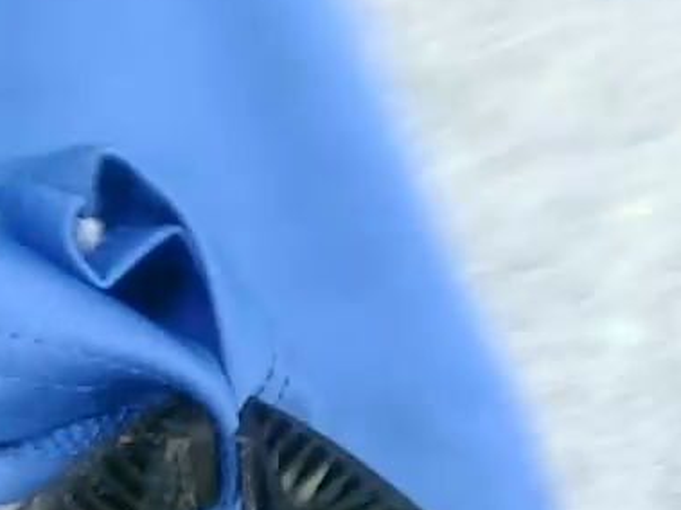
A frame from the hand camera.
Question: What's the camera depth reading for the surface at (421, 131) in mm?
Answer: 212 mm

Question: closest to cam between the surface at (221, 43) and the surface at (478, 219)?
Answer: the surface at (221, 43)

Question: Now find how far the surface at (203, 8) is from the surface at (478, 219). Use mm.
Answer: 92 mm

